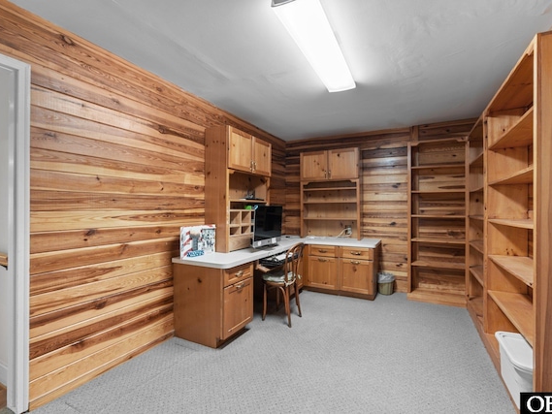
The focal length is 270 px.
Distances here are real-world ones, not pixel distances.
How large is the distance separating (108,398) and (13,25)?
2460mm

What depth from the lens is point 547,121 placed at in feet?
4.28

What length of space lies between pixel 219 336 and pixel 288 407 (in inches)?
36.5

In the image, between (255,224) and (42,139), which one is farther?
(255,224)

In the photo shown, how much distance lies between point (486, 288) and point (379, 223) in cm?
195

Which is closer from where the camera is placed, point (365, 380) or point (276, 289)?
point (365, 380)

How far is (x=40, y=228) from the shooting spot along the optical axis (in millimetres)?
1821

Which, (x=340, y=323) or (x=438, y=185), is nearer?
(x=340, y=323)

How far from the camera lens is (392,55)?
86.5 inches

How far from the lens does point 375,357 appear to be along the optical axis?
2362 millimetres

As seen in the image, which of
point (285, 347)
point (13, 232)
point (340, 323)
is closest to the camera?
point (13, 232)

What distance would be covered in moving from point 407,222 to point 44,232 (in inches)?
154

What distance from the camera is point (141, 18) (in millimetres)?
1793

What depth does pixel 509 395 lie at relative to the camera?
1.81m

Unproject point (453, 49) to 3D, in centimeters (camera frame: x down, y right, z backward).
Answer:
(-123, 139, -210)

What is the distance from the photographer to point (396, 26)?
1839 millimetres

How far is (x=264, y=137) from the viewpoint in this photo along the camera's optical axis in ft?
14.6

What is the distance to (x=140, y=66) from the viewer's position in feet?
7.88

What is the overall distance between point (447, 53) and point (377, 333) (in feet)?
8.70

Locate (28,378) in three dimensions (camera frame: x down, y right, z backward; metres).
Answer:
(1.09, -1.56, -1.76)

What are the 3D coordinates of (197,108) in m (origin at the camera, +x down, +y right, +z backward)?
(-1.10, -0.87, -3.05)

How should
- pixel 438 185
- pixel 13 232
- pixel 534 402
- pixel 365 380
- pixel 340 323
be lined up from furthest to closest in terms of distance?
pixel 438 185
pixel 340 323
pixel 365 380
pixel 13 232
pixel 534 402

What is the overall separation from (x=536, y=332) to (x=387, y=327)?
1746mm
